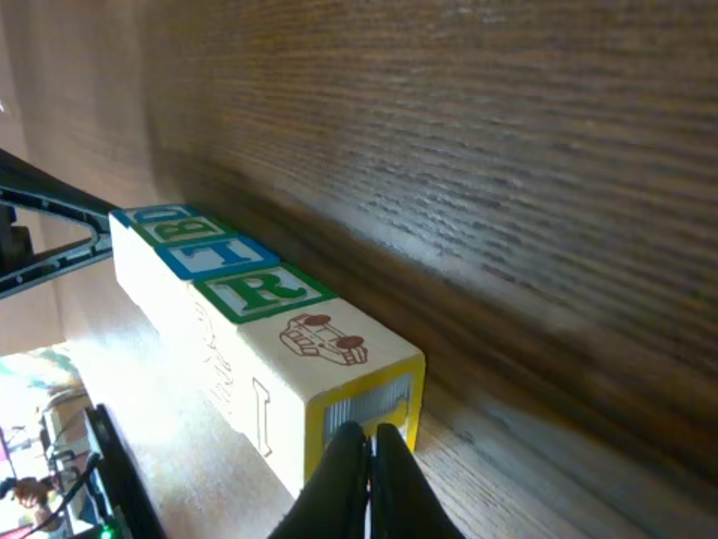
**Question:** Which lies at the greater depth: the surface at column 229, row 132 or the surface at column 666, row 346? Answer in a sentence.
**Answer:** Of the surface at column 229, row 132 and the surface at column 666, row 346, the more remote from the camera is the surface at column 229, row 132.

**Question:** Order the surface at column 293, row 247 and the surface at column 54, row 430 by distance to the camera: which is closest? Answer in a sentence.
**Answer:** In this photo, of the surface at column 293, row 247 and the surface at column 54, row 430, the one closer to the camera is the surface at column 293, row 247.

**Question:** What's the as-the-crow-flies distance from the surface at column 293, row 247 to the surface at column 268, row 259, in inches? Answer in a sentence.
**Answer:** In the real scene, the surface at column 293, row 247 and the surface at column 268, row 259 are separated by 0.4 inches, point to point.

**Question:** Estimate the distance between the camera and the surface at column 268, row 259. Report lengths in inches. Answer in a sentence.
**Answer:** The camera's distance to the surface at column 268, row 259 comes out to 5.8 inches.

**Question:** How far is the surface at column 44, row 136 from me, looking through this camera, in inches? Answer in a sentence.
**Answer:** In camera coordinates, the surface at column 44, row 136 has a depth of 22.3 inches.

